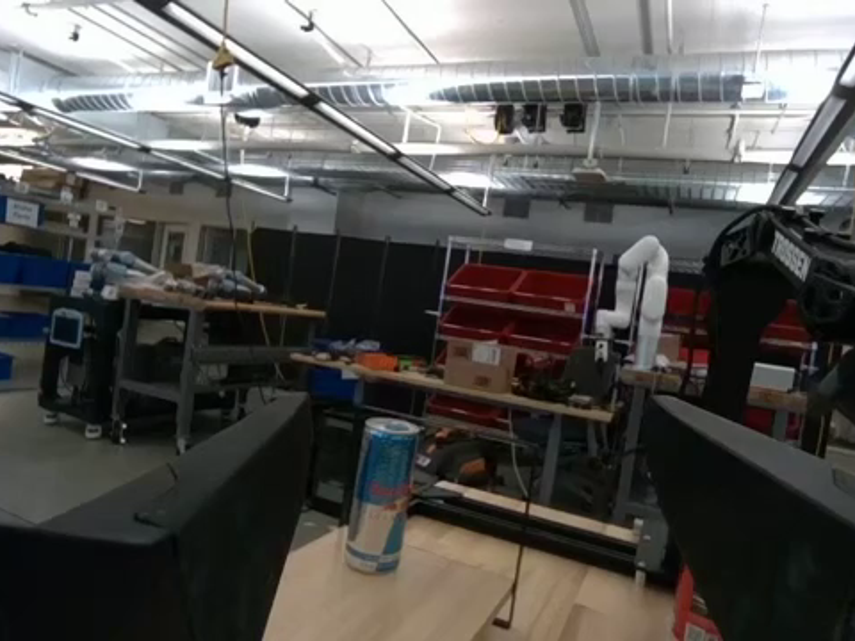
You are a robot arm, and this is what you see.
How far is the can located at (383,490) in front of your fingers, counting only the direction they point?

35.0 cm

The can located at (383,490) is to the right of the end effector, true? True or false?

false

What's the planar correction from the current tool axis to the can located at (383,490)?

left by 6.3 cm / down by 26.8 cm

